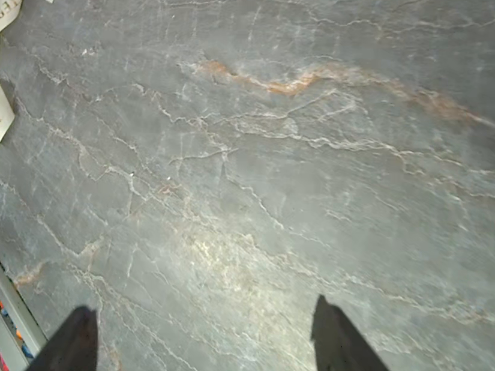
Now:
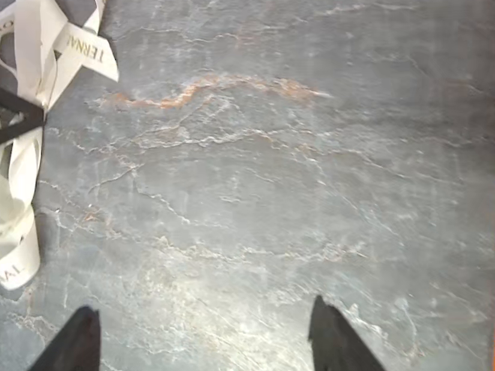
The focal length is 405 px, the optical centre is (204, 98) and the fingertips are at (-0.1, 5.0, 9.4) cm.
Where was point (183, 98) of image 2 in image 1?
[297, 85]
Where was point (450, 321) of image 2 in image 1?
out of view
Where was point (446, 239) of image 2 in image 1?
out of view
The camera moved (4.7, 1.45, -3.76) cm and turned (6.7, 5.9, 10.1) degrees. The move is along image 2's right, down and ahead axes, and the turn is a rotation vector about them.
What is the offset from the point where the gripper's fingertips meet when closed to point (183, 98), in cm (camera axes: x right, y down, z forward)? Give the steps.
Same point in image 1: (297, 85)
Lens distortion: small
Corrected for the turn = (297, 85) rotated by (-6.7, -5.9, -10.1) degrees = (255, 120)
Parallax in x = 255 - 183 = 72 px
Pixels from centre = 255 - 204 = 51 px
Depth = (focal length · move right - pixels from centre · move ahead) / parallax = (405 · 4.7 - 51 · (-3.76)) / 72 = (1903.5 - (-191.76)) / 72 = 2095.26 / 72 = 29.1 cm
Right of the camera = (x - centre x) · depth / focal length = (183 - 204) · 29.1 / 405 = -1.5 cm
Down from the camera = (y - centre y) · depth / focal length = (98 - 98) · 29.1 / 405 = 0.0 cm
From the fingertips = (right, down, depth) - fingertips = (-1.5, 0.0, 29.1) - (-0.1, 5.0, 9.4) = (-1.4, -5.0, 19.7) cm
Between the fingers? no
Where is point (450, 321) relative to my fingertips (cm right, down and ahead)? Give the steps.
Same point in image 1: out of view, so can't triangulate
Estimated depth ≈ 20.3 cm
Right of the camera ≈ 12.4 cm
Down from the camera ≈ 10.5 cm
From the fingertips = (right, down, depth) - fingertips = (12.4, 10.5, 20.3) - (-0.1, 5.0, 9.4) = (12.5, 5.5, 10.9) cm
Between the fingers? no
